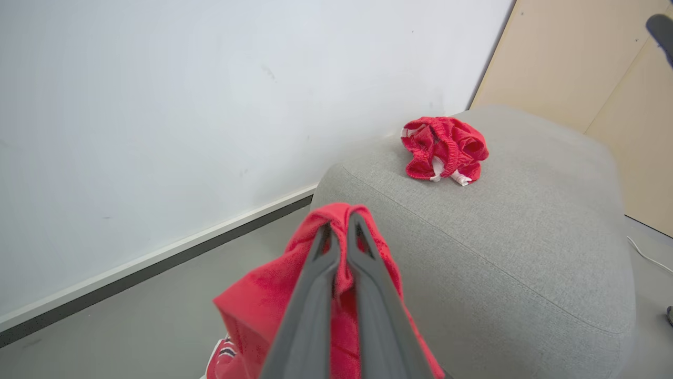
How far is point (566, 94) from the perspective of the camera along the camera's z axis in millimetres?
1133

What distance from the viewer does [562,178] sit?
53.8cm

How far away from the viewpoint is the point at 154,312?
0.546 meters

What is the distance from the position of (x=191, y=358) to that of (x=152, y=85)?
50.8cm

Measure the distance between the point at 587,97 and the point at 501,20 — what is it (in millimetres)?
558

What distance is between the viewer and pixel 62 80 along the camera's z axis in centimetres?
32.6

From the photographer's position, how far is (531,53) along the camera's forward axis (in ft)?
3.737

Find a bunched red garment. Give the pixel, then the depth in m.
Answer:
[444,148], 0.432 m

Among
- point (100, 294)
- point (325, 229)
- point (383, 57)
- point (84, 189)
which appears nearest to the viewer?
point (325, 229)

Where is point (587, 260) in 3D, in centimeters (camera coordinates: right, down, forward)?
(38.2, 9.1, 37.3)

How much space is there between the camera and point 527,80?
1191 millimetres

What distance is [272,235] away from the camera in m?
0.791

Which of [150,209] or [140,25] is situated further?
[150,209]

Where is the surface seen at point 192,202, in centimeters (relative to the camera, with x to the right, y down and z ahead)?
(-32.8, 0.3, 57.6)

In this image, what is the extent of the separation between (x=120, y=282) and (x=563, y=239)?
0.848 meters

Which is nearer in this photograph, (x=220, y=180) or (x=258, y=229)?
(x=220, y=180)

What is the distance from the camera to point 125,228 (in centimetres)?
49.3

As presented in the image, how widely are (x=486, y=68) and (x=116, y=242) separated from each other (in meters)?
1.769
